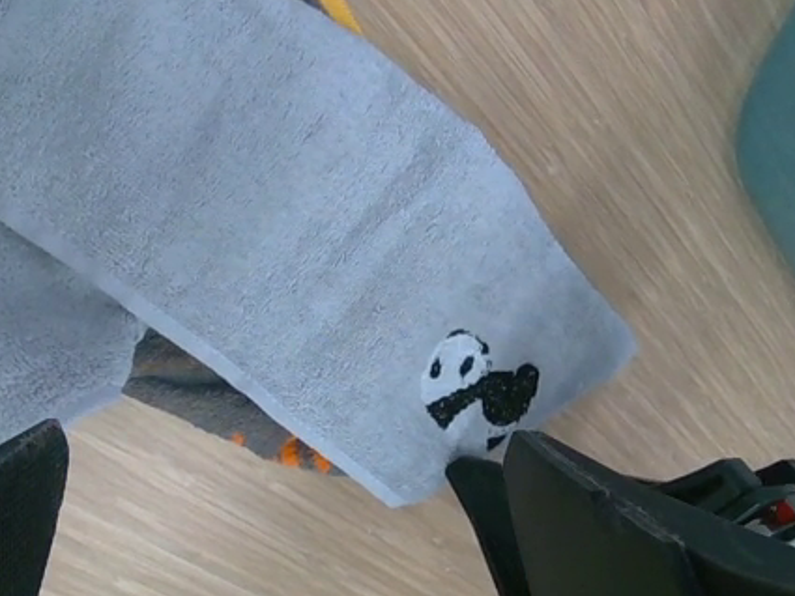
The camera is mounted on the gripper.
How much distance separates the camera from the grey towel at <17, 135>? Answer: ~0.23 m
Which way should the end effector shift to line up with the grey towel at <17, 135>, left or right? Answer: Left
